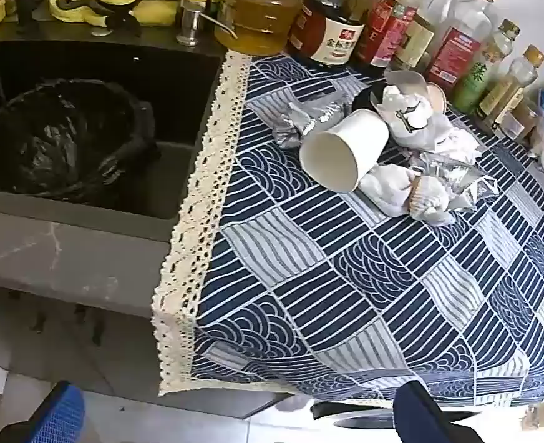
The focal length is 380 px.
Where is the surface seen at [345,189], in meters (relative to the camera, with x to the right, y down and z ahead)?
(0.079, -0.035, 0.407)

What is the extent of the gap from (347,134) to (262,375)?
268 millimetres

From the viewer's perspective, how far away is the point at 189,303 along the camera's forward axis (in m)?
0.309

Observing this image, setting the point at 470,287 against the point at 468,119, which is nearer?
the point at 470,287

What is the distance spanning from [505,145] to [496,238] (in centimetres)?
27.6

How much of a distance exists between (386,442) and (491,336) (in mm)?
985

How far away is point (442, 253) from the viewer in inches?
16.66

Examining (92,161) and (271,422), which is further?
(271,422)

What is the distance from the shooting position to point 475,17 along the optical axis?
506 mm

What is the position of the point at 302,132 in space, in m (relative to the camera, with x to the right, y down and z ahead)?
(0.034, -0.098, 0.416)

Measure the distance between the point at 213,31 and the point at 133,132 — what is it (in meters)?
0.222

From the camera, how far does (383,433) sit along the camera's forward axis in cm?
114.0

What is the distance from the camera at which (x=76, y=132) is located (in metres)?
0.570

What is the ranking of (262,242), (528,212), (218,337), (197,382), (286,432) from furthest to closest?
1. (286,432)
2. (528,212)
3. (197,382)
4. (262,242)
5. (218,337)

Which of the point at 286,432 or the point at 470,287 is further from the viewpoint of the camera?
the point at 286,432

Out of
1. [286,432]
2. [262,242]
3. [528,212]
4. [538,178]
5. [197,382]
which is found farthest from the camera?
[286,432]

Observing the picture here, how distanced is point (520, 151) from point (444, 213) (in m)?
0.431

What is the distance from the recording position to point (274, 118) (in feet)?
1.572

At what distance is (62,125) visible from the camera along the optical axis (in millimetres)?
557

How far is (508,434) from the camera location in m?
1.181

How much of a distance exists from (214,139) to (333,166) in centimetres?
13.3

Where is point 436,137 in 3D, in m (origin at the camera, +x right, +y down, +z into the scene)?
(0.196, -0.105, 0.426)

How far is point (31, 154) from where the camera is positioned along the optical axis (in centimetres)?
53.0
